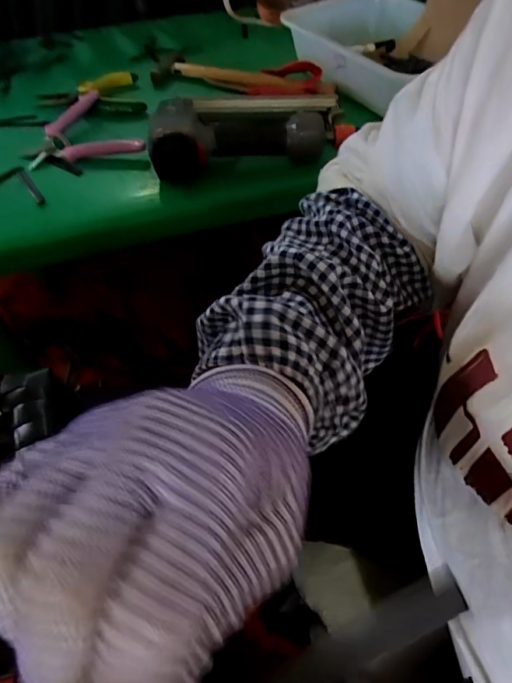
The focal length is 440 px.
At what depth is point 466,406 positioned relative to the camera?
229 mm

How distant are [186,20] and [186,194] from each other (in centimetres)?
45.8

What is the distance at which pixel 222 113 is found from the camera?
549mm

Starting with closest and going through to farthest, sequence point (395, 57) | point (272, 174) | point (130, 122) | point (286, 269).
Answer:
point (286, 269) → point (272, 174) → point (130, 122) → point (395, 57)

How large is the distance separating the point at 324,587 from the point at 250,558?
0.35 metres

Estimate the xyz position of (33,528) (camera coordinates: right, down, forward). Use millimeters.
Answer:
(-53, 44, 105)

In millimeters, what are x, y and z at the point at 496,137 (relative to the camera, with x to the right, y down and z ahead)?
(108, -92, 199)

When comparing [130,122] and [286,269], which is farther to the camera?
[130,122]

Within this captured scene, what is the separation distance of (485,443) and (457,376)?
0.04 meters

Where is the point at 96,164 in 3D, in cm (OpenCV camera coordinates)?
(-19.0, -21.0, 52.7)

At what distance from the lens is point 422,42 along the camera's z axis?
2.130 ft

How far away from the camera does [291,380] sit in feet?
0.65

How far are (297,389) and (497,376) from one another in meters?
0.10

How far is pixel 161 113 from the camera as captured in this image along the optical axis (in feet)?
1.59

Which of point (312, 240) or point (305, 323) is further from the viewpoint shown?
point (312, 240)

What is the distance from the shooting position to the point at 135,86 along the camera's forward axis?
653 millimetres

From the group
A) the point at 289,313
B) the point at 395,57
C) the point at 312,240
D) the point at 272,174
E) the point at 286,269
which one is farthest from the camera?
the point at 395,57

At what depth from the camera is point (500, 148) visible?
0.20 m

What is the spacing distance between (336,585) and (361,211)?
35.5 centimetres

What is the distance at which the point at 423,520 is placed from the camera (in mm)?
314

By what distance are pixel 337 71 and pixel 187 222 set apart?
1.008 feet

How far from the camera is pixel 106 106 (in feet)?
1.95

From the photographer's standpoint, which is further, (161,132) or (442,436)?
(161,132)
